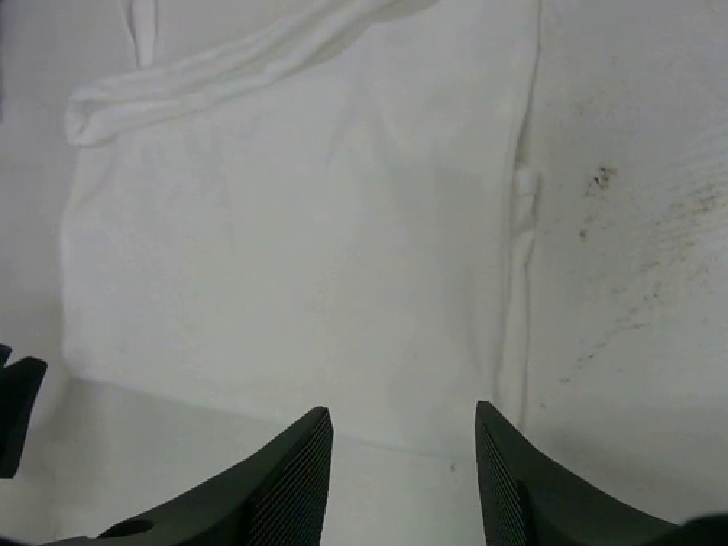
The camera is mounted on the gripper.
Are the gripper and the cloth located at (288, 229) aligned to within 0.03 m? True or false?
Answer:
false
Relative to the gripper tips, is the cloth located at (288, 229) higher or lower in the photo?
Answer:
higher
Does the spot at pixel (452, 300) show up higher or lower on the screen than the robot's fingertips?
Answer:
higher
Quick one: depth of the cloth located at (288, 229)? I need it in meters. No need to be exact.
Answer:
0.27 m
